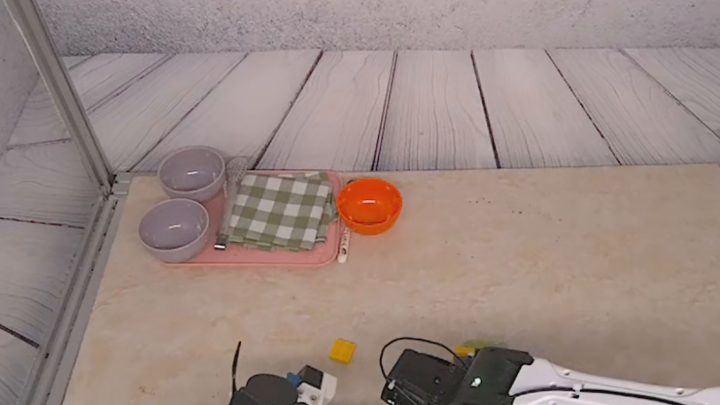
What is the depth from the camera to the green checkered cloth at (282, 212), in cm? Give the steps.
Real size ~ 18.1 cm
Edges: (229, 212), (334, 212)
Size in the image = 334 - 229 = 105 px
Focal length ~ 670 px
Depth = focal length * real size / size in the image = 670 * 18.1 / 105 = 115.5 cm
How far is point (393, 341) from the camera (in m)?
0.719
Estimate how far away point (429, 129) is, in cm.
120.3
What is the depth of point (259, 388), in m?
0.693
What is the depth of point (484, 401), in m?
0.586
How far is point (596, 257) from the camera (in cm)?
111.4
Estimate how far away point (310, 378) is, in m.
0.825
